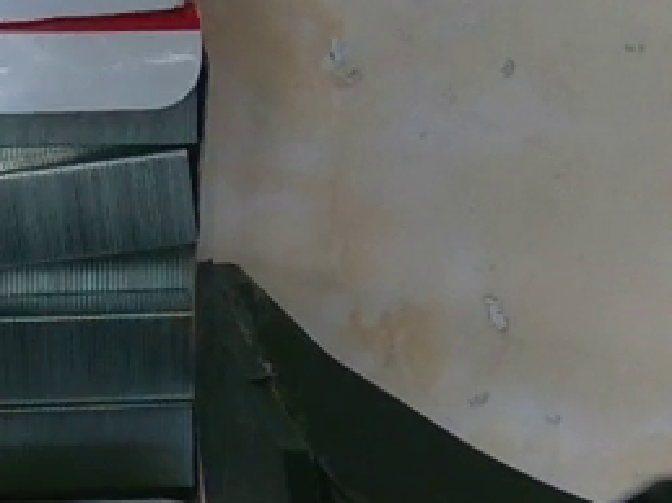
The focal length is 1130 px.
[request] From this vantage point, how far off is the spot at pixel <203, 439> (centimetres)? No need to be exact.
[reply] Approximately 14 cm.
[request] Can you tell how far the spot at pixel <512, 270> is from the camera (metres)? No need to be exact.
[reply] Estimated at 0.17 m.
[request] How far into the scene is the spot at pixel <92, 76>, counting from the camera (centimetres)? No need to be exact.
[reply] 13 cm from the camera.
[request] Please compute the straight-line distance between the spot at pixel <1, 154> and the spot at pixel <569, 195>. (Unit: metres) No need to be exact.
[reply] About 0.08 m apart.
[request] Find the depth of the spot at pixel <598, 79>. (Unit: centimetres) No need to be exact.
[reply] 16 cm or so.
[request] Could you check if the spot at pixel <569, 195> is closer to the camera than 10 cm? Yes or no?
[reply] no
